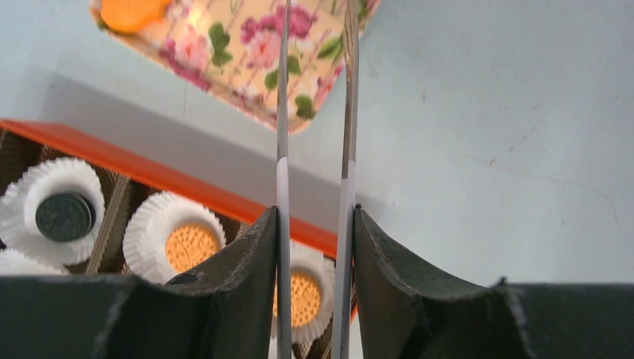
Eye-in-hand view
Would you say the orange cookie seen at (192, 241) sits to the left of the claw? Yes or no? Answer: Yes.
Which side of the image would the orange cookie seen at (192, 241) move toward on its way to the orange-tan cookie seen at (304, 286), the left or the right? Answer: Right.
